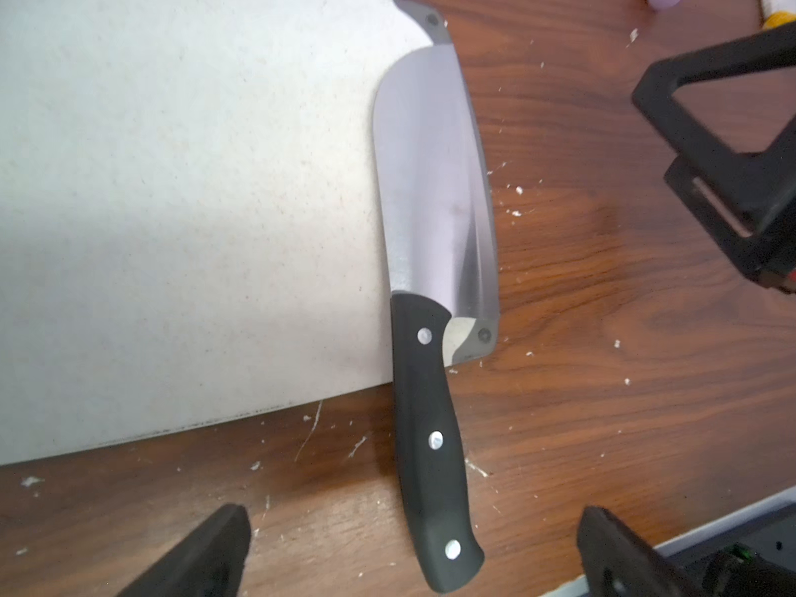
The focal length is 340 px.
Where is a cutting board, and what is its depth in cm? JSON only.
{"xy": [160, 282], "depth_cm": 15.4}
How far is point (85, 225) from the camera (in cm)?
14.8
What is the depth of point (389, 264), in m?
0.183
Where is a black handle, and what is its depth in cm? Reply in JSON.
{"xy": [430, 456], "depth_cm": 15.8}
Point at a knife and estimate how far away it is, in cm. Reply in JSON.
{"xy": [430, 161], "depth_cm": 19.5}
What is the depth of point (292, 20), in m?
0.183
